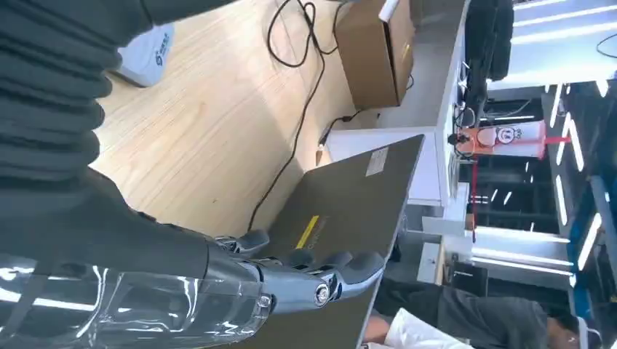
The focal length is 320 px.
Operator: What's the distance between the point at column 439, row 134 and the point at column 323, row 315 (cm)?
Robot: The straight-line distance between the point at column 439, row 134 and the point at column 323, row 315 is 37.8 cm.
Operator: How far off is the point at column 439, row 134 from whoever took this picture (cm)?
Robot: Along the camera's viewing axis, the point at column 439, row 134 is 54.5 cm out.
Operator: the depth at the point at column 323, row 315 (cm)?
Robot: Seen from the camera, the point at column 323, row 315 lies at a depth of 31.6 cm.
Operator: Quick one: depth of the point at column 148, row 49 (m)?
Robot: The point at column 148, row 49 appears at a camera distance of 0.295 m.
